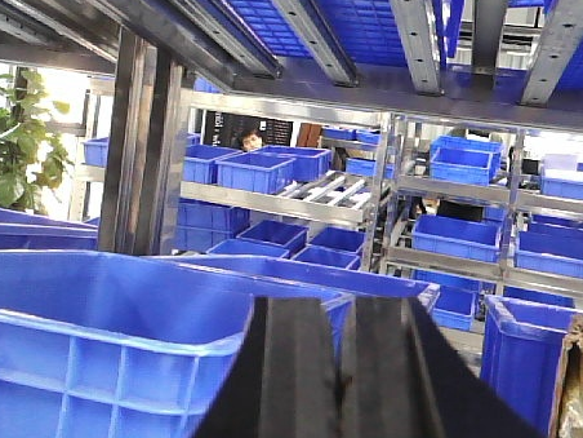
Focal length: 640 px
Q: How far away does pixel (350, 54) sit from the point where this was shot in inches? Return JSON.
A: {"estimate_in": 41.2}
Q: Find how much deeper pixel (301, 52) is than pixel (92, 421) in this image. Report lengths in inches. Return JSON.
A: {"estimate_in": 29.7}
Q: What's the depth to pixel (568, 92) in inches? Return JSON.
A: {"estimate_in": 39.3}
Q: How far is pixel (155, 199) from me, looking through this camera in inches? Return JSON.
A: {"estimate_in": 43.3}
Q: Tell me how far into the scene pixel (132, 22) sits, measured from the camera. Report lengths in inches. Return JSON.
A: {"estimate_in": 33.2}
